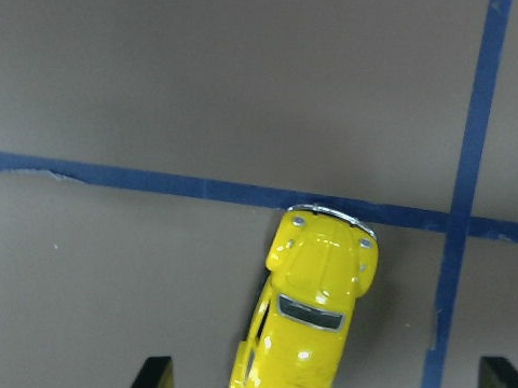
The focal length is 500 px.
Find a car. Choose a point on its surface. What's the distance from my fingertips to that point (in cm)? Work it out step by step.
Where the fingertips would meet: at (322, 368), depth ≈ 16.0 cm
Car: at (322, 258), depth ≈ 20.5 cm
Ahead = object depth − fingertip depth = 20.5 − 16.0 = 4.5 cm
Right of the fingertips ≈ 0.3 cm
Down from the fingertips ≈ -2.9 cm
Total distance = √(ahead² + right² + down²) = √(4.5² + 0.3² + (-2.9)²) = 5.4 cm
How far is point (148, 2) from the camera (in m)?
0.22
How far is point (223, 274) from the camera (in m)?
0.24
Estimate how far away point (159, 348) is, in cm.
24.6
